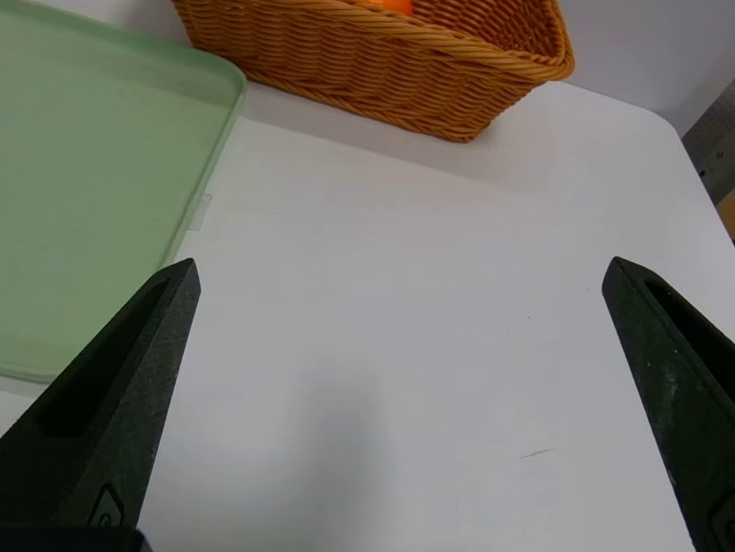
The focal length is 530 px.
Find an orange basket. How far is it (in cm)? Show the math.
Location: (427, 70)
Edge pixels: (243, 71), (571, 71)
Size in the image = 571 − 243 = 328 px
Physical size ≈ 22.8 cm
Distance = focal length × physical size / size in the image = 530 × 22.8 / 328 = 36.8 cm
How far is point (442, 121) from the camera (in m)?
0.40
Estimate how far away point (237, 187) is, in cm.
32.4
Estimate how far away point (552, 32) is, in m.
0.38
